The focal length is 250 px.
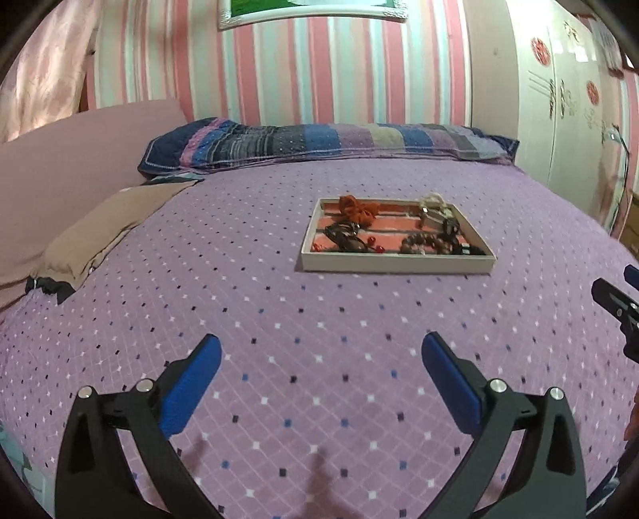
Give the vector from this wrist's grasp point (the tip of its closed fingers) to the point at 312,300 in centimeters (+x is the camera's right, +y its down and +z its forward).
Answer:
(-1.0, 1.8, 20.6)

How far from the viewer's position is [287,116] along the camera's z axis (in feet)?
5.05

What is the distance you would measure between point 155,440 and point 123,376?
0.29 m

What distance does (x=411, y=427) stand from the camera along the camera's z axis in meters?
0.18

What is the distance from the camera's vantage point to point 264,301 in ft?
1.11

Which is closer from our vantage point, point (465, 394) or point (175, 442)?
point (465, 394)

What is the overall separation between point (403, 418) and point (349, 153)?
1.11m

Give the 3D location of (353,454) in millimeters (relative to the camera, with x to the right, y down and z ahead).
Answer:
(30, 171, 167)

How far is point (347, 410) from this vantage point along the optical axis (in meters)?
0.20

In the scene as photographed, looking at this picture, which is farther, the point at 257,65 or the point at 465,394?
the point at 257,65

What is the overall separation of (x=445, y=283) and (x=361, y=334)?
169 mm

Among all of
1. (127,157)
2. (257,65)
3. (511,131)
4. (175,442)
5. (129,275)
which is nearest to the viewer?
(175,442)

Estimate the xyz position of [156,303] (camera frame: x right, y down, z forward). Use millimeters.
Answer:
(-266, 68, 335)

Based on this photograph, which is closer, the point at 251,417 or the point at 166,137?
the point at 251,417

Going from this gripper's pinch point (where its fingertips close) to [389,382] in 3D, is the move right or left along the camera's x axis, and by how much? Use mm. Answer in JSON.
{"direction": "right", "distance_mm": 72}

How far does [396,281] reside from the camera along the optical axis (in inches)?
14.18

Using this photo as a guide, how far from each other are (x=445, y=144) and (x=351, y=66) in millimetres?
898

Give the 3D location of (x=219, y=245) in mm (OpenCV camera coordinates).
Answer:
(-209, -35, 482)

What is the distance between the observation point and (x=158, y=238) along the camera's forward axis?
21.29 inches

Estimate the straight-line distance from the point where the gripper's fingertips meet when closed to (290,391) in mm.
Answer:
137

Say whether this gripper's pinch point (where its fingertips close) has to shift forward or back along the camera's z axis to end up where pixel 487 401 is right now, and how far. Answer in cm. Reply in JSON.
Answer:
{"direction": "back", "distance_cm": 7.4}

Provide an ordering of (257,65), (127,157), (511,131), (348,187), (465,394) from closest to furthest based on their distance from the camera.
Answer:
1. (465,394)
2. (348,187)
3. (127,157)
4. (511,131)
5. (257,65)

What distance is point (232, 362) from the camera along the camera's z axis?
9.96 inches

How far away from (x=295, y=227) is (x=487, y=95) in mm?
1799

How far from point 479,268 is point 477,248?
0.06 meters

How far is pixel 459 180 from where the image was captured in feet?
2.60

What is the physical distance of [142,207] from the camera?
712 millimetres
